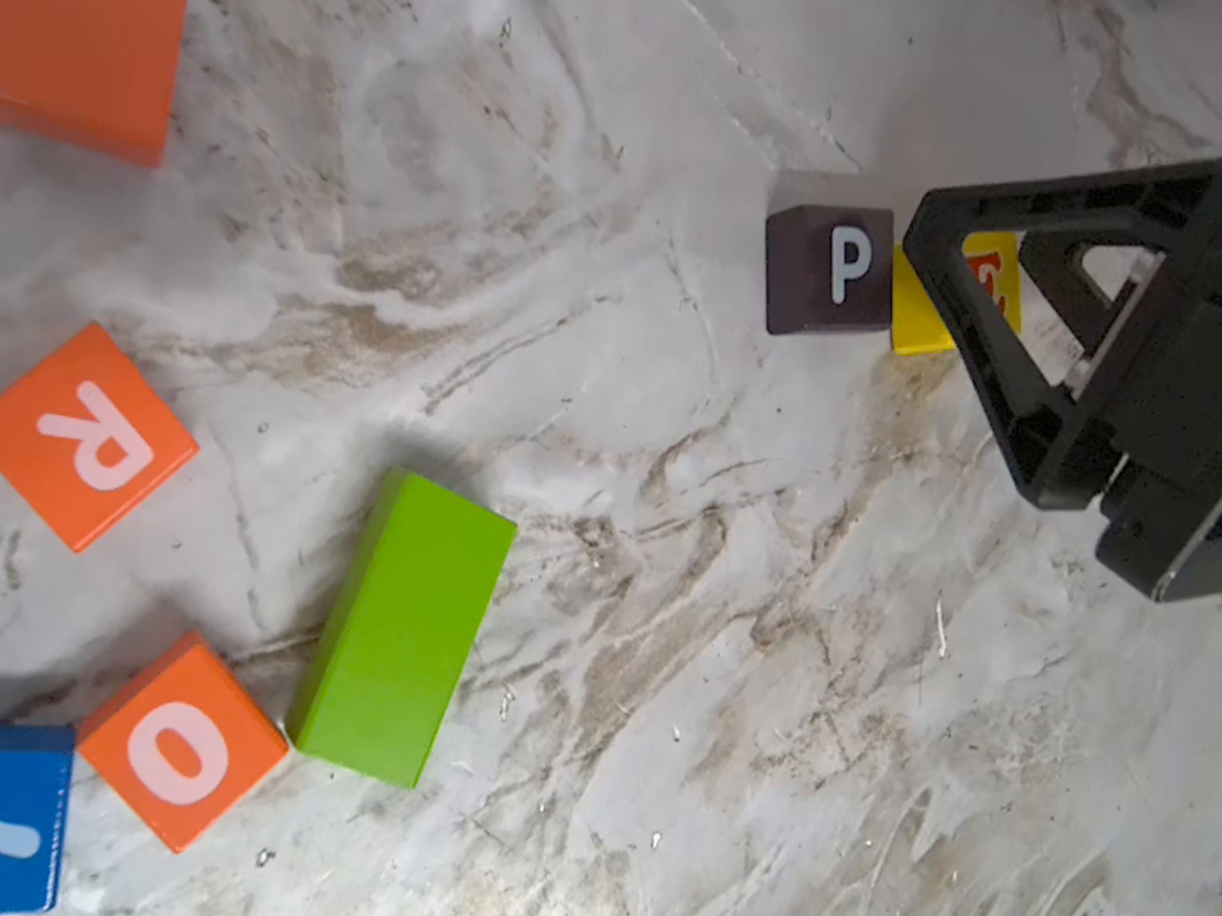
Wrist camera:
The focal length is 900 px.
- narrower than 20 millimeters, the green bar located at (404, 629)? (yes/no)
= No
